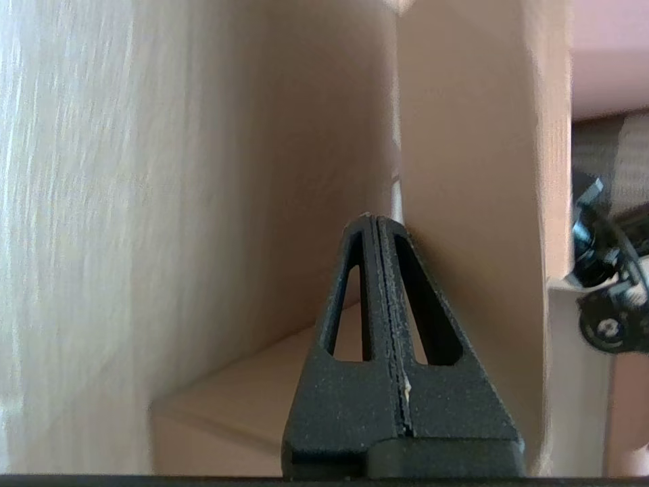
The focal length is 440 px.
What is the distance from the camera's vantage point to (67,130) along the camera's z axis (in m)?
0.154

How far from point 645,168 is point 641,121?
0.096 meters

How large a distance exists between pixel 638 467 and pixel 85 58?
1.371 meters

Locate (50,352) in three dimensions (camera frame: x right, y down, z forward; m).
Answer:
(-0.095, 0.038, 0.153)

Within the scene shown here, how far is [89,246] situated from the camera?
163 millimetres

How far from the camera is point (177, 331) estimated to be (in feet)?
0.657

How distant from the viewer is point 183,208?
0.200m

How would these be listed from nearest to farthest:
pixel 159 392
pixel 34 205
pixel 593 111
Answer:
pixel 34 205 → pixel 159 392 → pixel 593 111

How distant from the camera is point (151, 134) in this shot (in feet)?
0.601

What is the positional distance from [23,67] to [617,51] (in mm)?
811

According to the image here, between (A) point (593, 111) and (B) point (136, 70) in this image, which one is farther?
(A) point (593, 111)

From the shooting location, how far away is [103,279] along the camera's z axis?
168 millimetres

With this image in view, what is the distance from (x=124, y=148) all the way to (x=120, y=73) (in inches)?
1.11

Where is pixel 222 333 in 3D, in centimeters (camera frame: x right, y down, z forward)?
(-5.2, 4.6, 22.5)

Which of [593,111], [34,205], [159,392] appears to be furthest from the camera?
[593,111]

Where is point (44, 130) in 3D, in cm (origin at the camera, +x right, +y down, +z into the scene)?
(-9.3, -3.7, 14.8)

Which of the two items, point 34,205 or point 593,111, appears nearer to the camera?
point 34,205

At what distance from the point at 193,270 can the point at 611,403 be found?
121.2cm

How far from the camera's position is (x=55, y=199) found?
5.98 inches

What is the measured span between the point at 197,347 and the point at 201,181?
79mm

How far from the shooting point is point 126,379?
17.9cm

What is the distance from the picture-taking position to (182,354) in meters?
0.203

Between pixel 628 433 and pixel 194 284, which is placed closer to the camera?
pixel 194 284
